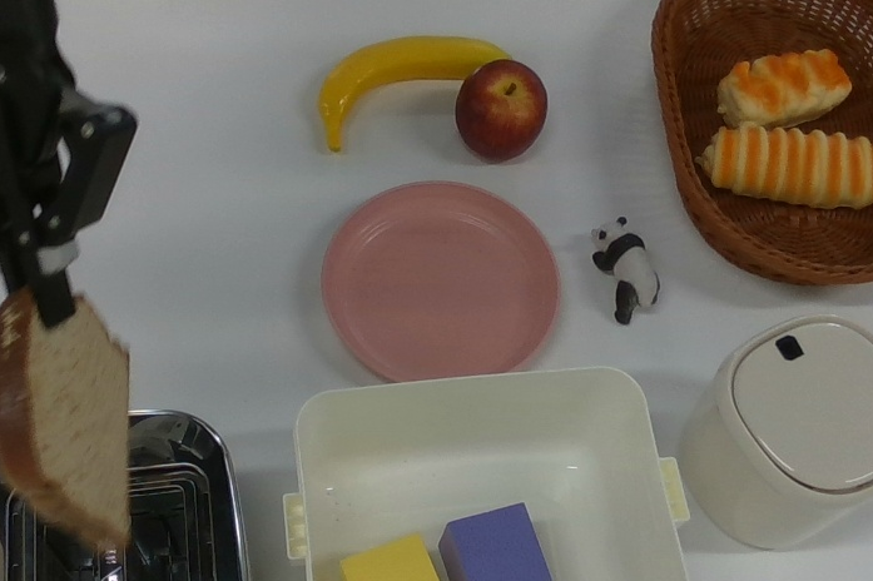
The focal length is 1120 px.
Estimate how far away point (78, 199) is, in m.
0.471
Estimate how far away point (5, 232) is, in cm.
50.6
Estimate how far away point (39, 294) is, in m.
0.504
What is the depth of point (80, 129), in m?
0.457
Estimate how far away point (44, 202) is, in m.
0.502
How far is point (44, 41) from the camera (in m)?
0.460
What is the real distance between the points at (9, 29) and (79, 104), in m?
0.039
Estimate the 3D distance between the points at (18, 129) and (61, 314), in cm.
8.7
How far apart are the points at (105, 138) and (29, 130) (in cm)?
3.5
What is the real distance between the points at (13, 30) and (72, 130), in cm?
4.5
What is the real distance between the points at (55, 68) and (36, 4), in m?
0.027
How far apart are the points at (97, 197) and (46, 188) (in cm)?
2.4
